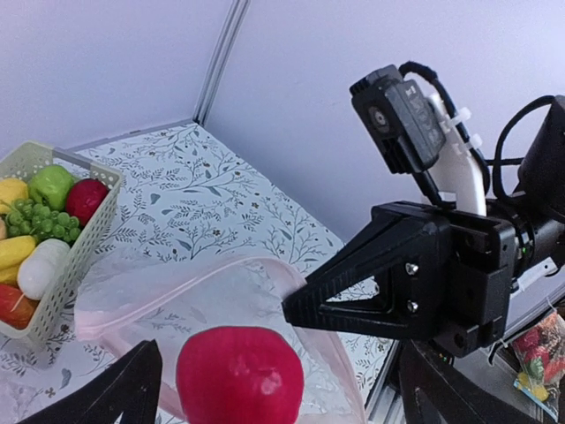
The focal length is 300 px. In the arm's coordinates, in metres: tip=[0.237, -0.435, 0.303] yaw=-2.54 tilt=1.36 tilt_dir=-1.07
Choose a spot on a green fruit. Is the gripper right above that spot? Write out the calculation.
Green fruit: pixel (49, 185)
Where the gripper would land: (235, 395)
Error right in the image ~ -0.272 m
Error up in the image ~ 0.259 m
Image right, in the arm's axes = (cos(yaw), sin(yaw)) = (cos(-2.54), sin(-2.54)) = (-0.824, -0.566)
Image up, in the arm's axes = (-sin(yaw), cos(yaw)) = (0.566, -0.824)
Move = error right * image right + error up * image up = -0.272 * (-0.824, -0.566) + 0.259 * (0.566, -0.824) = (0.371, -0.059) m
Target = tip + move = (0.237, -0.435) + (0.371, -0.059) = (0.608, -0.494) m
Distance to move = sqrt(0.371**2 + (-0.059)**2) = 0.376 m
Lined up (within 0.02 m)? 0.376 >= 0.02, so no
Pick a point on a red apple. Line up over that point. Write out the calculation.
Red apple: pixel (89, 192)
Where the gripper would land: (235, 395)
Error right in the image ~ -0.204 m
Error up in the image ~ 0.268 m
Image right, in the arm's axes = (cos(yaw), sin(yaw)) = (cos(-2.54), sin(-2.54)) = (-0.824, -0.566)
Image up, in the arm's axes = (-sin(yaw), cos(yaw)) = (0.566, -0.824)
Move = error right * image right + error up * image up = -0.204 * (-0.824, -0.566) + 0.268 * (0.566, -0.824) = (0.320, -0.105) m
Target = tip + move = (0.237, -0.435) + (0.320, -0.105) = (0.557, -0.540) m
Distance to move = sqrt(0.320**2 + (-0.105)**2) = 0.337 m
Lined up before moving (within 0.02 m)? 0.337 >= 0.02, so no
